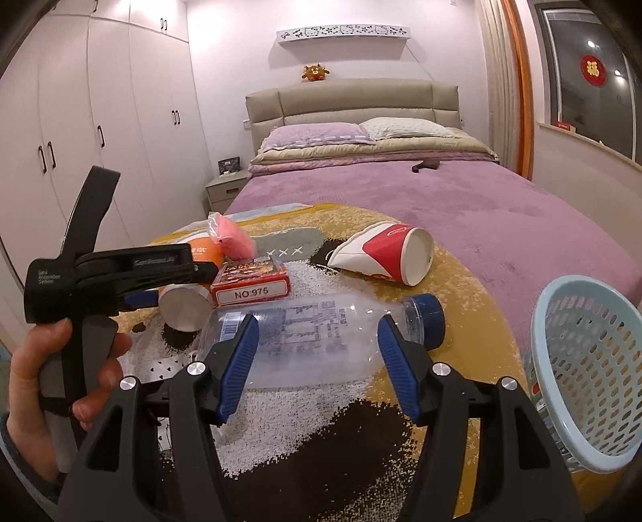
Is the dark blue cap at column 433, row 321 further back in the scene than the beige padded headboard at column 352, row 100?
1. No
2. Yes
1
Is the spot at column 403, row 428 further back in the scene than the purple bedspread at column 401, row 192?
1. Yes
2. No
2
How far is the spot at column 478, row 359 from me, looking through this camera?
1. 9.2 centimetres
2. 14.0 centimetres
2
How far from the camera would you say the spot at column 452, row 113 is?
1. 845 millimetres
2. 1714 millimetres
2
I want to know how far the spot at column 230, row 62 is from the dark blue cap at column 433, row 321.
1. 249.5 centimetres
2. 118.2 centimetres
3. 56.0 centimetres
1
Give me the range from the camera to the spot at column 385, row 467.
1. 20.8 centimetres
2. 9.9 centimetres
2
